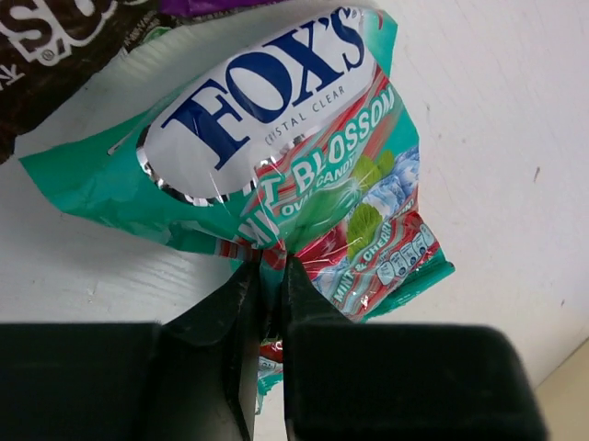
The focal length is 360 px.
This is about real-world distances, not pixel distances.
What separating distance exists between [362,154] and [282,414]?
0.584ft

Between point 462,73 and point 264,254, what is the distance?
14.0 centimetres

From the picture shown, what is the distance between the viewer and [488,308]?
298 mm

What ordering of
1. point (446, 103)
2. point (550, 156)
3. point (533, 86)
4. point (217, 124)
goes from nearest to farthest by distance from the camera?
1. point (217, 124)
2. point (446, 103)
3. point (533, 86)
4. point (550, 156)

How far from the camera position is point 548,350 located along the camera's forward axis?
0.406 metres

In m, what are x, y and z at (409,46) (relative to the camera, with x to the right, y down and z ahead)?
(0.054, -0.079, 0.159)

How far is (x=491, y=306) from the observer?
29.9 cm

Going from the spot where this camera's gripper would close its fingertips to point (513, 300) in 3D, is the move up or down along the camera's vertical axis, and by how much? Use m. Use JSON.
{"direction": "down", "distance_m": 0.051}

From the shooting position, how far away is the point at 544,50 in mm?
199

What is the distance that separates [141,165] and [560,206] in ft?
1.029

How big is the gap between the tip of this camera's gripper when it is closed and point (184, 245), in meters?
0.043

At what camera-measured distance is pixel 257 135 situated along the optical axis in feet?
0.349

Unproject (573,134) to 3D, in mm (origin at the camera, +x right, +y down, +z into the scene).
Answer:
(199, -62, 248)

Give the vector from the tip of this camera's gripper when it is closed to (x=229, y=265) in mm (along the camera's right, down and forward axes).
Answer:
(-21, 2, 14)

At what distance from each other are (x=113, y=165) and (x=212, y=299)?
0.147 ft

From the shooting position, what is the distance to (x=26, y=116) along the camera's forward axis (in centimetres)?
8.4

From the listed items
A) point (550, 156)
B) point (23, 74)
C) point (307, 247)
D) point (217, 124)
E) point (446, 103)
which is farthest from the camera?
point (550, 156)

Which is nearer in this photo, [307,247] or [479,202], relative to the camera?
[307,247]

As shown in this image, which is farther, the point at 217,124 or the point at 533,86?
the point at 533,86

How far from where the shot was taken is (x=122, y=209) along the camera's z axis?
0.102 meters

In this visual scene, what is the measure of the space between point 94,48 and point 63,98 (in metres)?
0.015

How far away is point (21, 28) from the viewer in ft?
0.245

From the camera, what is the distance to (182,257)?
15.1 cm

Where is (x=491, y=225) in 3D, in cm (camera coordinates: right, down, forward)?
(14.2, 0.1, 24.8)

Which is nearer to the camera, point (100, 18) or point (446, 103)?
point (100, 18)

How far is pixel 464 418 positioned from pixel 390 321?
223mm

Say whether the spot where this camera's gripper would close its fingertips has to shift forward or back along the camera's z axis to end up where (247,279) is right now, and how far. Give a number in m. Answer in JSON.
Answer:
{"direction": "back", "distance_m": 0.037}
